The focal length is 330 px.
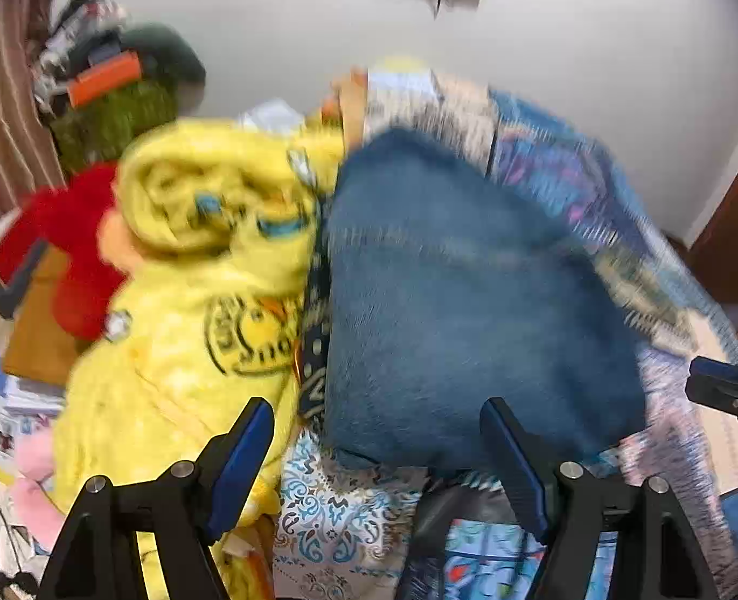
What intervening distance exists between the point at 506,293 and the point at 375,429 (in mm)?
123

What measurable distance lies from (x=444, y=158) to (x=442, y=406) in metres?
0.210

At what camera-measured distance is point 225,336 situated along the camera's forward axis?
0.240 metres

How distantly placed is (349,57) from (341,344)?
1.359m

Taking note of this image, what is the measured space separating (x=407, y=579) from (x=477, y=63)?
152.8 cm

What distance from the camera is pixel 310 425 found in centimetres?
23.9

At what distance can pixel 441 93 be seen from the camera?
0.491 meters

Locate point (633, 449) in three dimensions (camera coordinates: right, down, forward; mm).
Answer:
(227, 125, 194)

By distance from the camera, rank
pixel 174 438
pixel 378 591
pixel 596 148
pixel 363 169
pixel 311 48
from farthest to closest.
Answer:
pixel 311 48
pixel 596 148
pixel 363 169
pixel 174 438
pixel 378 591

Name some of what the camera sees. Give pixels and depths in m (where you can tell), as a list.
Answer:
- red cloth (79, 250)
- jeans (461, 314): 0.188 m

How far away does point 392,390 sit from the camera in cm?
15.9

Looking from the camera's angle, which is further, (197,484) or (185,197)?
(185,197)

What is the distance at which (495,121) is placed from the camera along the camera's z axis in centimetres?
50.9

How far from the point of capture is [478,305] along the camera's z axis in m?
0.195

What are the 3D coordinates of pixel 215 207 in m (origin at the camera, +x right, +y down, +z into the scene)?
(-0.138, -0.084, 0.267)

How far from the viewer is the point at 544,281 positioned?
0.216m

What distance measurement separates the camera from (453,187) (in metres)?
0.252

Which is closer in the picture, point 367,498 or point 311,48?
point 367,498
